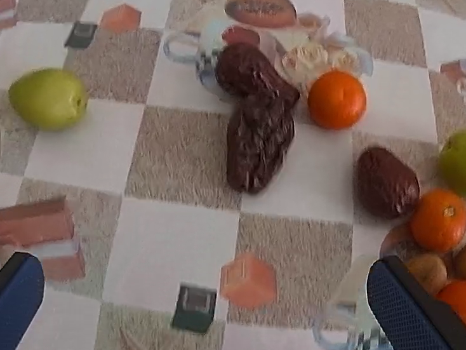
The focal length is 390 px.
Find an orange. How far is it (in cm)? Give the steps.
Position in the image: (338, 99)
Endpoints: (337, 70), (337, 129)
Span in pixels = 129 - 70 = 59 px
Actual span ≈ 3.4 cm
Distance from the camera = focal length * actual span / span in pixels = 390 * 3.4 / 59 = 22.5 cm
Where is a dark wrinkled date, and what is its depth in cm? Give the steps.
Position in the image: (260, 131)
Endpoints: (258, 192), (261, 95)
Span in pixels = sqrt((261 - 258)^2 + (192 - 95)^2) = 97 px
Actual span ≈ 5.1 cm
Distance from the camera = focal length * actual span / span in pixels = 390 * 5.1 / 97 = 20.5 cm
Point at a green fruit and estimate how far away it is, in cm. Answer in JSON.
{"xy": [49, 99], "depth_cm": 20.4}
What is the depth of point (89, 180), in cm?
21.4
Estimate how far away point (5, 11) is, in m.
0.275
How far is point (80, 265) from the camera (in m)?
0.192
